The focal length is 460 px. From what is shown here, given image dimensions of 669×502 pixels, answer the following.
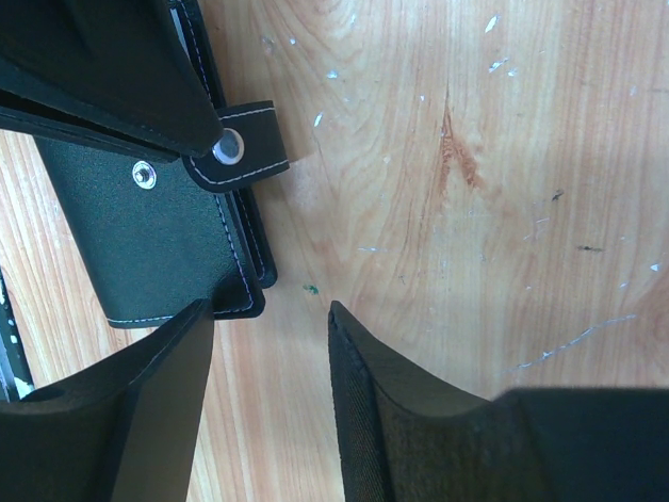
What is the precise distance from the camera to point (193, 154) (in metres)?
0.108

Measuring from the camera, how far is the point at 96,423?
5.5 cm

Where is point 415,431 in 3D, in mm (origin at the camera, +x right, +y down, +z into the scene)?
(8, 18, 47)

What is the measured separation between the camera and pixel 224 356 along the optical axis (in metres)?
0.187

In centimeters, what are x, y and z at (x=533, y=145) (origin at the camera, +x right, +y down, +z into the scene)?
(5.6, -3.0, 13.6)

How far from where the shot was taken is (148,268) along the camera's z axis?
15.2 cm

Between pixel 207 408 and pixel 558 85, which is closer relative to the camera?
pixel 558 85

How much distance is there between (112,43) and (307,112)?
0.071 metres

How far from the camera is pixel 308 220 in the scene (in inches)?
6.25

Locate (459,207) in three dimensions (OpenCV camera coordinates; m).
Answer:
(0.038, -0.013, 0.146)

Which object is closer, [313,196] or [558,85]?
[558,85]

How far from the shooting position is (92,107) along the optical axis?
3.24 inches

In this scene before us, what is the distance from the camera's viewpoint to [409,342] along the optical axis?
6.51 inches

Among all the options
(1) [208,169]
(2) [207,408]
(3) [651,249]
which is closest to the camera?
(1) [208,169]

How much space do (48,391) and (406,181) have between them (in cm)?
11.2

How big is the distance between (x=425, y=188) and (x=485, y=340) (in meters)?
0.055

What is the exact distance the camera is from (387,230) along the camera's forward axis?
154 mm

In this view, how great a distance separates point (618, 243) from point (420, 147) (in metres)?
0.062

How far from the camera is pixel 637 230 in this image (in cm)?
13.8

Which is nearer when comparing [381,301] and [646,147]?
[646,147]

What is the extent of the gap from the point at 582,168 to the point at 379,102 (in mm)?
60

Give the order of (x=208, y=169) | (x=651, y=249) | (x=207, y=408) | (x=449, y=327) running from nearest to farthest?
(x=208, y=169) → (x=651, y=249) → (x=449, y=327) → (x=207, y=408)

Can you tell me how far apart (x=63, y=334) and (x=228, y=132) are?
0.487 feet
